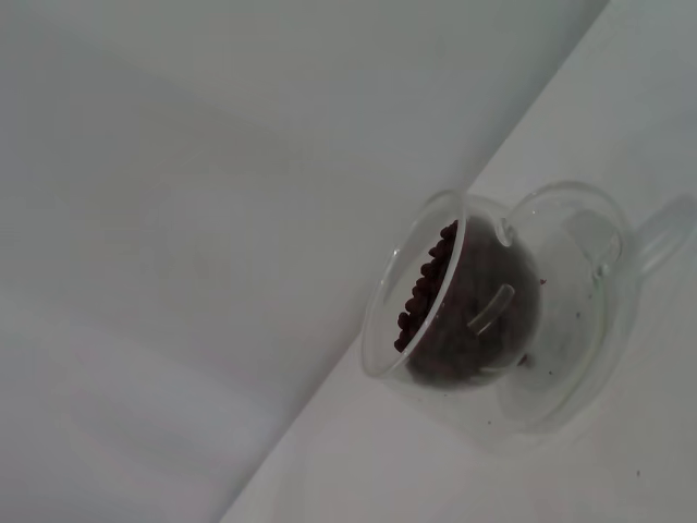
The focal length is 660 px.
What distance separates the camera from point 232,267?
0.553 meters

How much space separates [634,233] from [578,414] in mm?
71

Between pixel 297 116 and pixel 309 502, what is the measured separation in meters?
0.280

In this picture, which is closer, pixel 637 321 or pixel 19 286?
pixel 637 321

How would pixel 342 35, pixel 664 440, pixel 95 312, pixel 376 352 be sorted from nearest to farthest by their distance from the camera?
pixel 664 440 → pixel 376 352 → pixel 342 35 → pixel 95 312

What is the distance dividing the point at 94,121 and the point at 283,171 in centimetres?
14.0

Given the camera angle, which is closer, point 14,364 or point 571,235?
point 571,235

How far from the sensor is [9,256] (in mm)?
554

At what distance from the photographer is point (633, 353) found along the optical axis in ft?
0.728

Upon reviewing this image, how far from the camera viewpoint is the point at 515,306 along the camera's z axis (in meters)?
0.232

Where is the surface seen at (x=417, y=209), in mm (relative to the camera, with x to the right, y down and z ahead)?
(48, -42, 511)

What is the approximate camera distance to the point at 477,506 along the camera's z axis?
0.270 meters

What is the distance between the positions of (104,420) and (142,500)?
0.135m

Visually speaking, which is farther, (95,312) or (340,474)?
(95,312)

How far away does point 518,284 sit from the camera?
0.232 metres

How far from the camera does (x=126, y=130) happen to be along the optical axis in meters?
0.485

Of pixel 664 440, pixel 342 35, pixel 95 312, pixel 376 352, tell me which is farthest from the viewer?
pixel 95 312

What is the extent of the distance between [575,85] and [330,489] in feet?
0.985

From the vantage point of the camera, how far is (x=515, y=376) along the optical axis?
0.922 ft

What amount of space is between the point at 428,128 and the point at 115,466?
50.4 cm

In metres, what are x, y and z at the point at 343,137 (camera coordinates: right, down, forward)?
(-0.009, -0.091, 0.480)

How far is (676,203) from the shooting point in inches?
9.26

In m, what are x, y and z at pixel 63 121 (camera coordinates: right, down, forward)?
(-0.212, -0.103, 0.484)
